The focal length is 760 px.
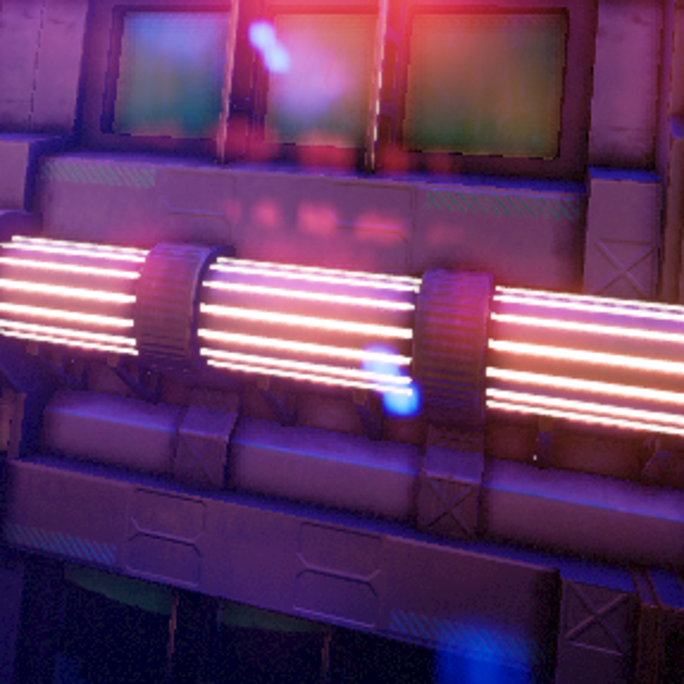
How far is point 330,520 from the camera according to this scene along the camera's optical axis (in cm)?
558

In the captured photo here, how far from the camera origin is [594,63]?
5.12 meters

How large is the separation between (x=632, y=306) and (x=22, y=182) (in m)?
4.45

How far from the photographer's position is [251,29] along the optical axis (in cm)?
575

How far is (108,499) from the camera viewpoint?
5.95 metres

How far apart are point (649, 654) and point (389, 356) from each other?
2.20m

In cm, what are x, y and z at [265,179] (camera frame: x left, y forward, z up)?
(55, 538, 119)

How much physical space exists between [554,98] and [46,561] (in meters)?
5.55

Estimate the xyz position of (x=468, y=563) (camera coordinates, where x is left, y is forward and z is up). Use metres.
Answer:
(-0.81, 5.33, -1.37)

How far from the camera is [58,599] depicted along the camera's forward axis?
6.92 metres

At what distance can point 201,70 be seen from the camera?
6149 millimetres

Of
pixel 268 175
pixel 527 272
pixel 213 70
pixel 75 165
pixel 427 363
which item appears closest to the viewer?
pixel 427 363

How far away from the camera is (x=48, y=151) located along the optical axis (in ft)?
19.4

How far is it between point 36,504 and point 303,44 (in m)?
4.15

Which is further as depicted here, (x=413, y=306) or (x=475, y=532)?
(x=475, y=532)

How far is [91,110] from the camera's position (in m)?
6.25

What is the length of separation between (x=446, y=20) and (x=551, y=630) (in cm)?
428

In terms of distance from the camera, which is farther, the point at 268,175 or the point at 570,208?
the point at 268,175

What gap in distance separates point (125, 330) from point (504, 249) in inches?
102

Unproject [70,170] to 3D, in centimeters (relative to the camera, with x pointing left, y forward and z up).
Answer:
(213, 576, 135)

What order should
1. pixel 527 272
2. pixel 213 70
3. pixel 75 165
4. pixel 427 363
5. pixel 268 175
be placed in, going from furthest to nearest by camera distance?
pixel 213 70 → pixel 75 165 → pixel 268 175 → pixel 527 272 → pixel 427 363

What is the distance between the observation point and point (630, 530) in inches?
210

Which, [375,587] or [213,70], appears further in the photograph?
[213,70]
